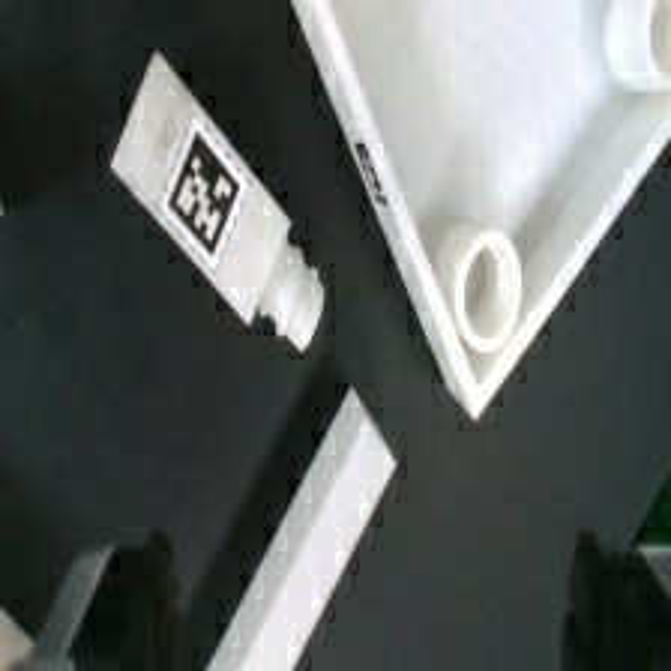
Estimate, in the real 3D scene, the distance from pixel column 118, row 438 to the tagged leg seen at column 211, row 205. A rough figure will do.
3 inches
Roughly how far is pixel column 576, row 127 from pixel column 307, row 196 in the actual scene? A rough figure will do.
6 inches
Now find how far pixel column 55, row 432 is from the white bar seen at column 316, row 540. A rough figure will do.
5 inches
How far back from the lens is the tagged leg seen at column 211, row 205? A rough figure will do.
7 inches
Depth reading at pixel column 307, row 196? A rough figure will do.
9 inches
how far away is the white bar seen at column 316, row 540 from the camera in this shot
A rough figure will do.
9 inches
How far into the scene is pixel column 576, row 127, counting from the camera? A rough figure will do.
10 inches
